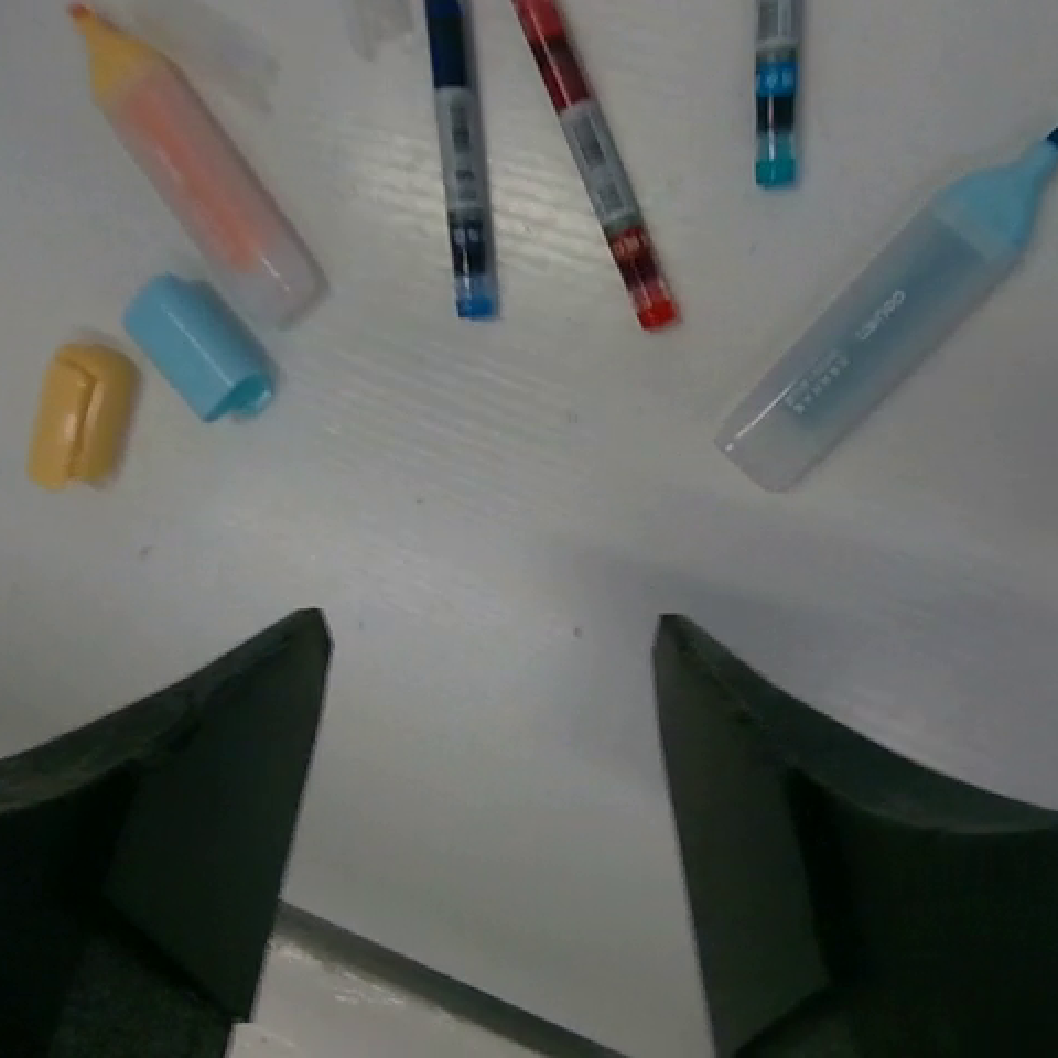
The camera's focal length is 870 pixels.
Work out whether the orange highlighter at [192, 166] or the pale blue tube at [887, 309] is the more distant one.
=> the orange highlighter
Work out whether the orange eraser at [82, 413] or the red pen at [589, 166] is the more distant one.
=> the orange eraser
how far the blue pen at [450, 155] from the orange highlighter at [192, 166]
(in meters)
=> roughly 0.074 meters
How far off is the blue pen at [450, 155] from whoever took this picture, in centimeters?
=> roughly 22.4 centimeters
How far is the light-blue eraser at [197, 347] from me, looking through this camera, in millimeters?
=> roughly 244 millimeters
